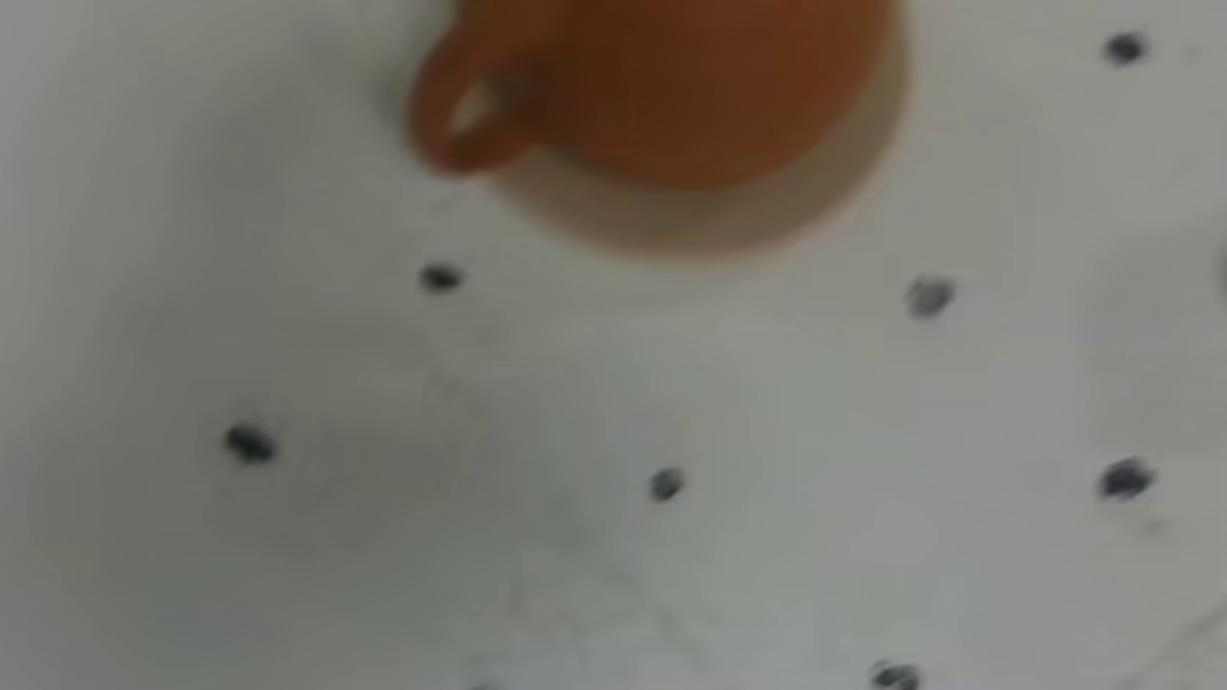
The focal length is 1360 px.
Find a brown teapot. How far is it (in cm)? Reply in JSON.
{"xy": [659, 91], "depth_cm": 28.5}
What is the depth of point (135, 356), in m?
0.33
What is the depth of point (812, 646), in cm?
30.9
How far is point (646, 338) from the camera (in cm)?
32.7
